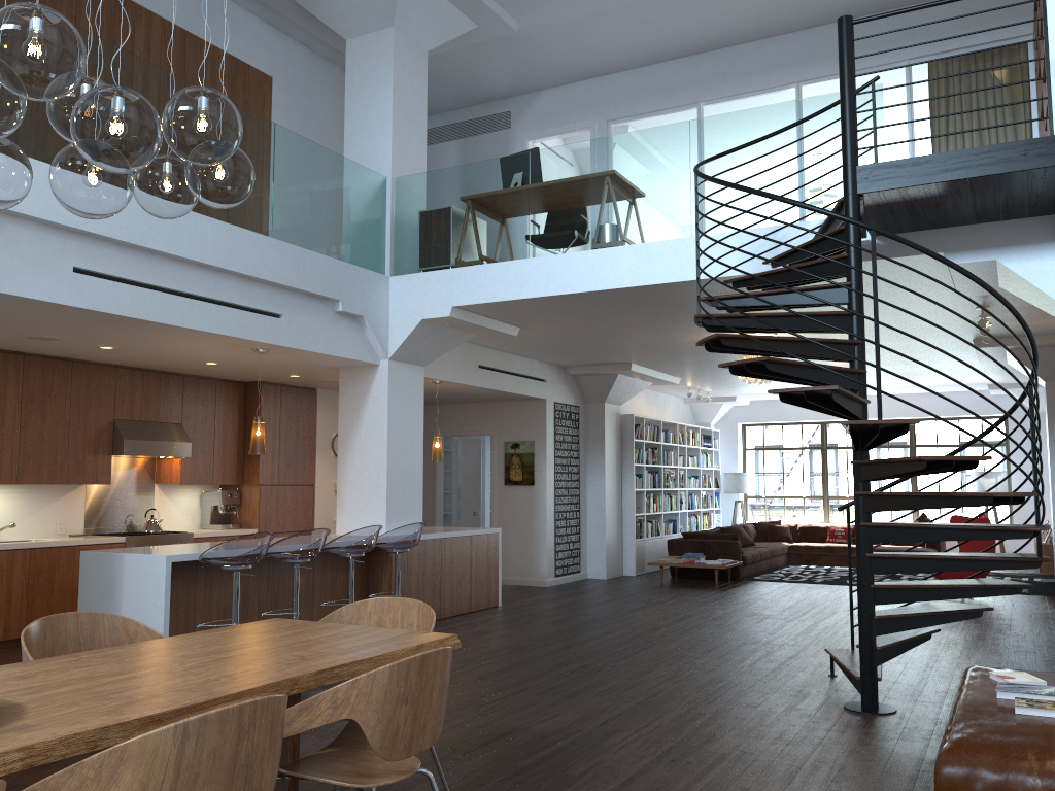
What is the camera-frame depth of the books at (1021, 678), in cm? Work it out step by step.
Edges: (990, 676), (1046, 681)
Actual size parallel to the image plane ≈ 25.4 cm
Size in pixels = √((1046 - 990)² + (681 - 676)²) = 56 px
Focal length ≈ 910 px
Depth = focal length · actual size / size in pixels = 910 · 25.4 / 56 = 412.8 cm
